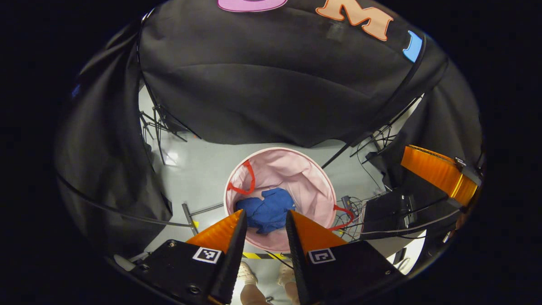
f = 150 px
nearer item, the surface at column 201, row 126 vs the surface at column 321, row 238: surface at column 321, row 238
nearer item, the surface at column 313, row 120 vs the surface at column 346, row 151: surface at column 313, row 120
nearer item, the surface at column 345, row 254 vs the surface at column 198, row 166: surface at column 345, row 254
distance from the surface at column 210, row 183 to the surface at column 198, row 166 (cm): 15.3
